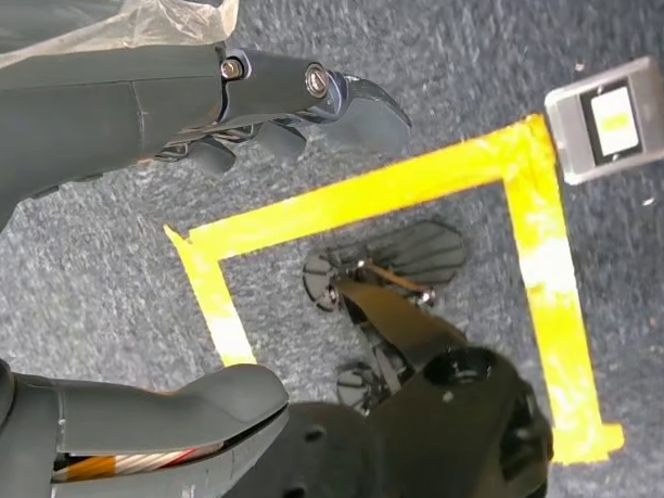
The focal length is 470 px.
Prompt: How far does the camera sit from point (195, 302) in centimetres? Round it. Don't use digits.
Response: Eighty-one centimetres.

Prompt: How far does the camera sit from point (520, 178) in centimetres? Round it. Don't use digits.
Response: Sixty-five centimetres.

Prompt: How far does the camera sit from point (551, 239) in centimetres? Round it. Don't use digits.
Response: Sixty-seven centimetres.

Prompt: How far does the camera sit from point (638, 421) in centimetres? Round it. Don't use digits.
Response: Seventy-three centimetres.

Prompt: How far does the camera sit from point (451, 244) in centimetres? Round it. Don't use digits.
Response: Sixty-nine centimetres.

Prompt: How far does the camera sit from point (357, 60) in centimetres? Round it. Don't use digits.
Response: Sixty-four centimetres.

